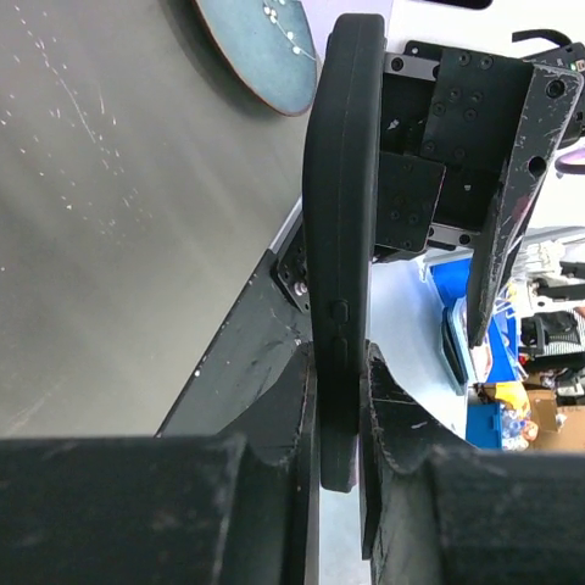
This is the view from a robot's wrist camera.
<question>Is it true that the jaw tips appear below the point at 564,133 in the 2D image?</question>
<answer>Yes.</answer>
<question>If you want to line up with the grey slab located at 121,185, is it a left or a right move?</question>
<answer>Left.</answer>
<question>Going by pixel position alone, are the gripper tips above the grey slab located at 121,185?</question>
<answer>No.</answer>
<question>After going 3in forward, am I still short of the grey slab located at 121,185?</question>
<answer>Yes.</answer>
